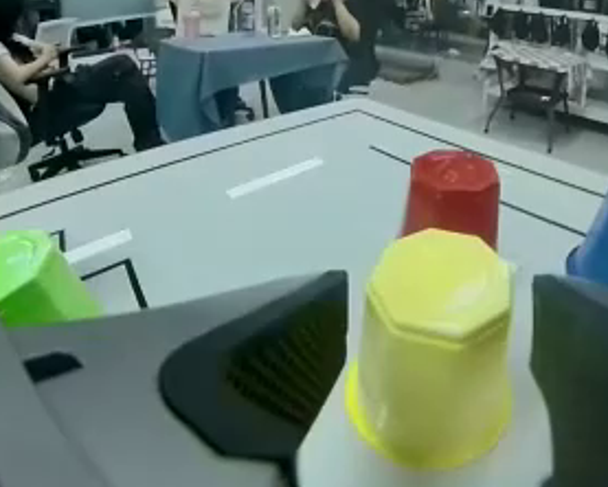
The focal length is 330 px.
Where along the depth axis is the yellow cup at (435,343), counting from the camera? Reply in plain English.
The range from the camera to the yellow cup at (435,343) is 8.6 cm.
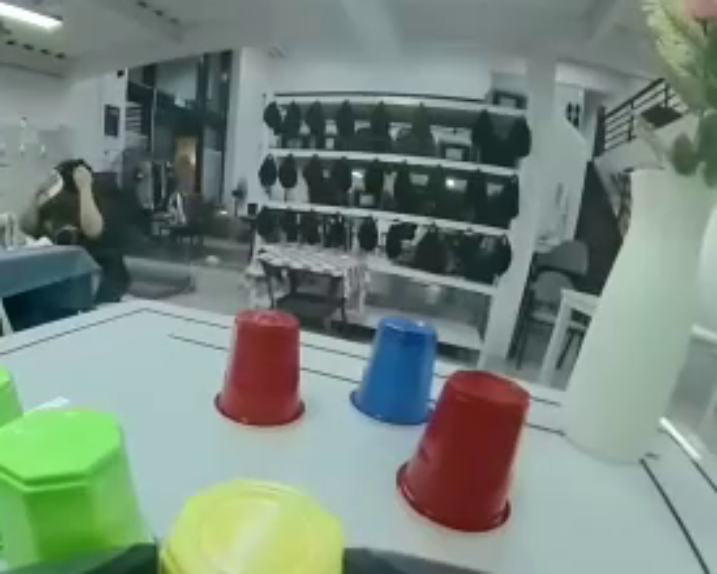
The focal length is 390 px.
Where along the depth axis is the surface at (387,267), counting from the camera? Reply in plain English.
The range from the camera to the surface at (387,267) is 313.0 cm.
